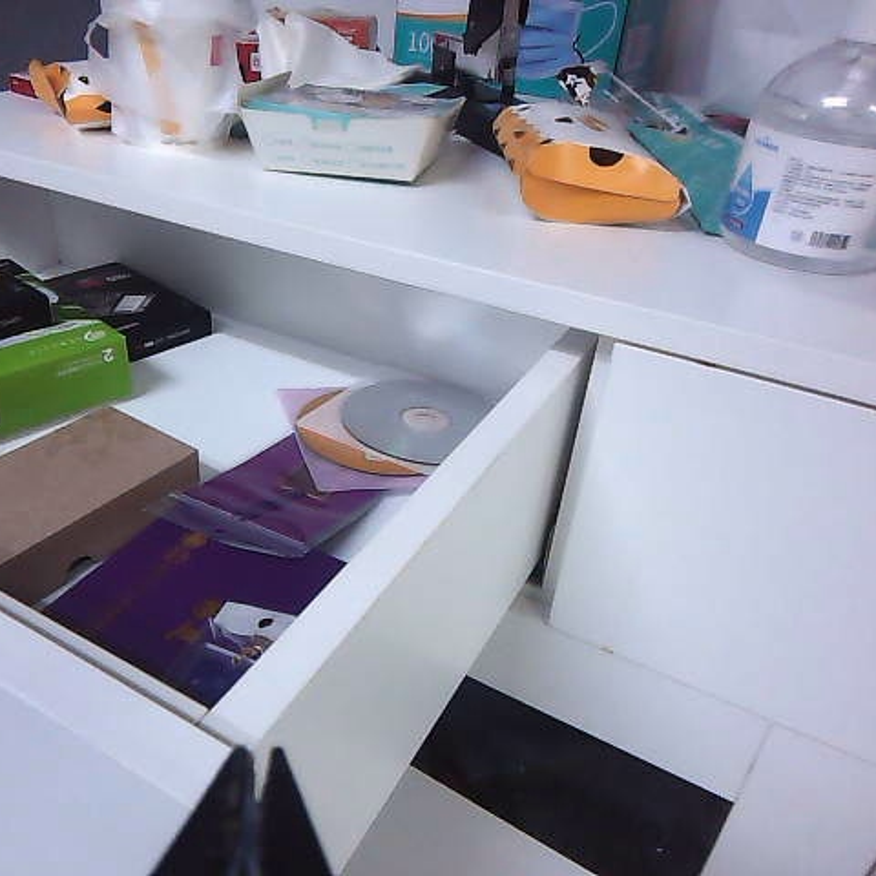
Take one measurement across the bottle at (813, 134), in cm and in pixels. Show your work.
Actual size ≈ 10.5 cm
Edge pixels: (813, 52), (813, 271)
Size in the image = 271 - 52 = 219 px
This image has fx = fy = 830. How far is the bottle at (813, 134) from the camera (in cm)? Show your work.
Depth = focal length · actual size / size in the image = 830 · 10.5 / 219 = 39.8 cm
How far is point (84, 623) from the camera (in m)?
0.376
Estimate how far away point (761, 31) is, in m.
0.571
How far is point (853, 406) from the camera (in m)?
0.353
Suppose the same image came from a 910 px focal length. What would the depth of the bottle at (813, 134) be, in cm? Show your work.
Depth = focal length · actual size / size in the image = 910 · 10.5 / 219 = 43.6 cm
